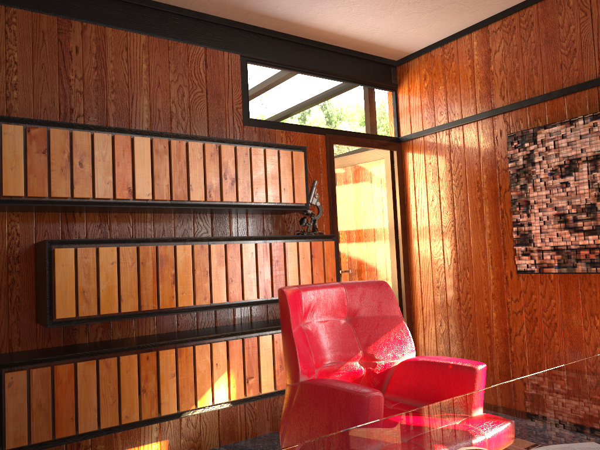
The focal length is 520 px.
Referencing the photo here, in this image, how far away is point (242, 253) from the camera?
284cm

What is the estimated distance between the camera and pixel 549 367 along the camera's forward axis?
10.1 feet

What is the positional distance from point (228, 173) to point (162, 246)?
1.78 ft

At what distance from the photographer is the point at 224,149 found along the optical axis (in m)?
2.83

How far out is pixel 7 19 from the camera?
101 inches

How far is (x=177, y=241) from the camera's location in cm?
267

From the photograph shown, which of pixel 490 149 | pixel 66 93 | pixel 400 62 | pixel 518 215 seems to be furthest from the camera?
pixel 400 62

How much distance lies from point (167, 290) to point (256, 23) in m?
1.82

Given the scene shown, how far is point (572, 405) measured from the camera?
1.41 metres

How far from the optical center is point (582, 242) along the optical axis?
9.37 feet

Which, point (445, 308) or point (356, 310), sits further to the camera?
point (445, 308)

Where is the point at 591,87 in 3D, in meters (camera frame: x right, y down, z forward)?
(1.61, -0.76, 2.87)

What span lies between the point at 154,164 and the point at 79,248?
1.78 feet

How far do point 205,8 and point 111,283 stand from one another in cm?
173

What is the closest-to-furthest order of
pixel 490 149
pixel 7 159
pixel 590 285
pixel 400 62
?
1. pixel 7 159
2. pixel 590 285
3. pixel 490 149
4. pixel 400 62

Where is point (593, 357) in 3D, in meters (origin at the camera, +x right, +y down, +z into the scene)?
(1.12, 0.51, 1.99)

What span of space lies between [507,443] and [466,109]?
2812 mm

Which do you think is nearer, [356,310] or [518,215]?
[356,310]

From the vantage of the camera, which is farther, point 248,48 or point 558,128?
point 248,48

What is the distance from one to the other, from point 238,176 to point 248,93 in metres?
0.74

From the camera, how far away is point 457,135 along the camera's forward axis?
3625 mm

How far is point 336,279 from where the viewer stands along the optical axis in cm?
323

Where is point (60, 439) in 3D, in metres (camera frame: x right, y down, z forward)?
(-1.06, 0.94, 2.28)
